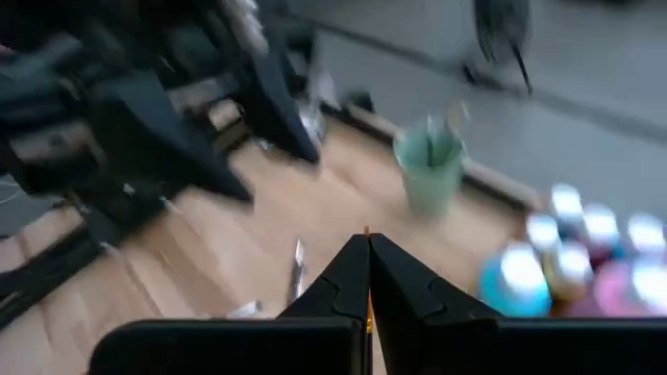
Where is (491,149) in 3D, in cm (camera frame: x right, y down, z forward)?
(70.1, -17.8, 157.6)

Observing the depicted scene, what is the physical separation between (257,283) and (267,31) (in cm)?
33.5

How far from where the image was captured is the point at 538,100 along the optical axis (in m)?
1.712

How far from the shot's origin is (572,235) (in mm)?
331

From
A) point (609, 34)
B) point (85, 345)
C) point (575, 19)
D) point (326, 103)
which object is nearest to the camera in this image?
point (85, 345)

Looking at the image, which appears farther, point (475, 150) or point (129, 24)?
point (475, 150)

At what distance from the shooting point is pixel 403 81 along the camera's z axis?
2.015m

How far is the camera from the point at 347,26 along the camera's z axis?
257.5 centimetres

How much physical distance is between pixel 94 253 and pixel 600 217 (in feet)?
2.175

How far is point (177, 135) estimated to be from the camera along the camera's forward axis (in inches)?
6.15

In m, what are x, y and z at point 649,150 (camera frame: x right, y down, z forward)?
(1.301, -0.156, 1.414)

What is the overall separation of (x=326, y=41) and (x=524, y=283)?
8.362 feet

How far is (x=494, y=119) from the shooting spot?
1.689 metres

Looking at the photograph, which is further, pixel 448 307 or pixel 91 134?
pixel 91 134

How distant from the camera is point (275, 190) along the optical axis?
54.6 cm

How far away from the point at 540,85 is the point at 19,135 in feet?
6.848

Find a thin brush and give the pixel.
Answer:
(369, 322)

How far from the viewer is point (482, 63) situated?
1.974 meters
